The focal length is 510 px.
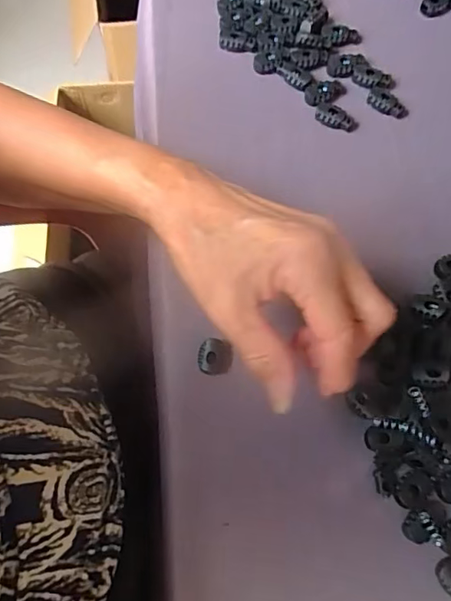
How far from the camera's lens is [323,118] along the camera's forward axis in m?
0.384

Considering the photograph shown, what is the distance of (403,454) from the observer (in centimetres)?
29.4

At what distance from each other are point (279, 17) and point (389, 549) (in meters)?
0.391

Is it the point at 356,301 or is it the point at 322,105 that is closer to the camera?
the point at 356,301

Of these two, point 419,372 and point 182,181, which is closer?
point 182,181

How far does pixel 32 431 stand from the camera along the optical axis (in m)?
0.284

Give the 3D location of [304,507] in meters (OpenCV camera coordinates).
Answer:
(0.046, 0.121, 0.296)

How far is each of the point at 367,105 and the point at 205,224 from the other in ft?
0.729

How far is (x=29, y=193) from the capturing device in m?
0.320

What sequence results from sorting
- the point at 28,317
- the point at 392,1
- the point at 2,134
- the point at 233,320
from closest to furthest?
the point at 233,320, the point at 2,134, the point at 28,317, the point at 392,1

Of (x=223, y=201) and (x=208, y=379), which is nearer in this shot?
(x=223, y=201)

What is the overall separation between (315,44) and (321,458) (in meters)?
0.309

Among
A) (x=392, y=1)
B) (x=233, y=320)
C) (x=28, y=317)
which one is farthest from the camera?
(x=392, y=1)

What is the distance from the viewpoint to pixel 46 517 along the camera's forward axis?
27.2 cm

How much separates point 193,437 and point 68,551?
9.3 cm

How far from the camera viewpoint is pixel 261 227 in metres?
0.235

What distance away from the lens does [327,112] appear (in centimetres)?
38.2

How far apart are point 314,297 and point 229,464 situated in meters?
0.133

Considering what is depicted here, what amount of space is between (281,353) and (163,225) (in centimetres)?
8.7

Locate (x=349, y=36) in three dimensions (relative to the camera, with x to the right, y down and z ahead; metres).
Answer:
(0.099, -0.211, 0.410)

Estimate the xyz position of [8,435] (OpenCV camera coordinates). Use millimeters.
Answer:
(-118, 74, 275)

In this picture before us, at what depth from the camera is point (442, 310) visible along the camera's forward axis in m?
0.326

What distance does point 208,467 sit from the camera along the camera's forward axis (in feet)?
1.005
